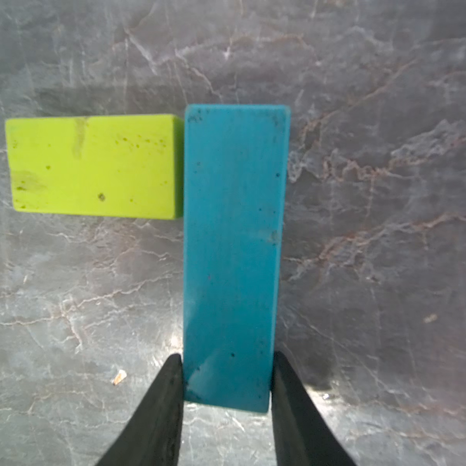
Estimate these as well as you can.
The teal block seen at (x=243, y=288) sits 4 centimeters from the gripper's fingertips.
